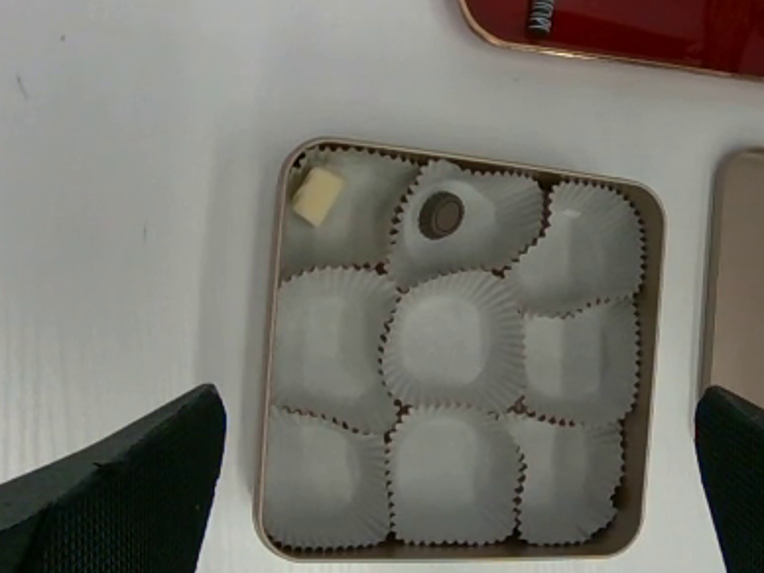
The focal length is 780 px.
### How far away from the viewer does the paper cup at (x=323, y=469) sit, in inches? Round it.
It's roughly 14 in from the lens.

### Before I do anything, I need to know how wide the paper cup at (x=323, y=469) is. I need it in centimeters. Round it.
Just about 6 cm.

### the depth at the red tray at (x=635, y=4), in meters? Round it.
I'd estimate 0.43 m.

